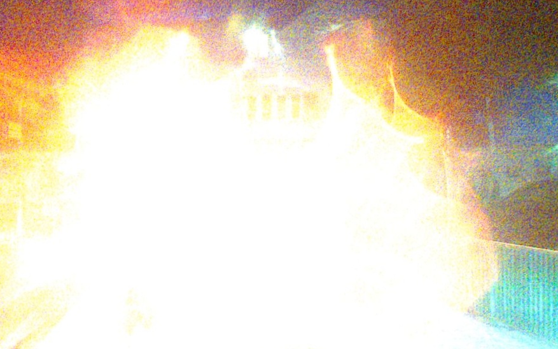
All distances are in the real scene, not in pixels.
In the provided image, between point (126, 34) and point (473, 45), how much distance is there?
3897cm

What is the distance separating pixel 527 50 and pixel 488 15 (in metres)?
2.91

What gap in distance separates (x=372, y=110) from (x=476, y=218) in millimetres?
11035

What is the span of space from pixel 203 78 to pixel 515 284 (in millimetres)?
43590

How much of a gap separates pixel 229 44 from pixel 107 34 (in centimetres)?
663

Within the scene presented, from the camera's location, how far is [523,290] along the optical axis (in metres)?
10.9

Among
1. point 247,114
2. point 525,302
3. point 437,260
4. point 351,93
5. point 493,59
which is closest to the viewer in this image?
point 525,302

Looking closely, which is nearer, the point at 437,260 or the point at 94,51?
the point at 437,260

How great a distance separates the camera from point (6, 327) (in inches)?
470

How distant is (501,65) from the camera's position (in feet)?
65.8

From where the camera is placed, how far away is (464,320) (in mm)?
12034

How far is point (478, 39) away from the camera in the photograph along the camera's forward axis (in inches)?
679

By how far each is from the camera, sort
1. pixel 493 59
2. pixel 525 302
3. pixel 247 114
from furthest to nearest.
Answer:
pixel 247 114 > pixel 493 59 > pixel 525 302

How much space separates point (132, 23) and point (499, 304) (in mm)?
44496

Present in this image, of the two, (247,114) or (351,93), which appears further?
(247,114)

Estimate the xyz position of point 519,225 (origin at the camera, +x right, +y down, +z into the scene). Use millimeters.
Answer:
(4588, 940, 20239)

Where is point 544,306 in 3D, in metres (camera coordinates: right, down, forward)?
(2.58, 1.23, 10.27)

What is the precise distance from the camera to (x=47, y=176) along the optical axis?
53145mm

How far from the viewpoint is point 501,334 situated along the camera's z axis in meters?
10.9

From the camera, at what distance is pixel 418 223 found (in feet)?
58.6

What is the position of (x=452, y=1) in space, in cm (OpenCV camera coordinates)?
(272, -260, 1664)

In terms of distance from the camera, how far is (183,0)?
2210 inches
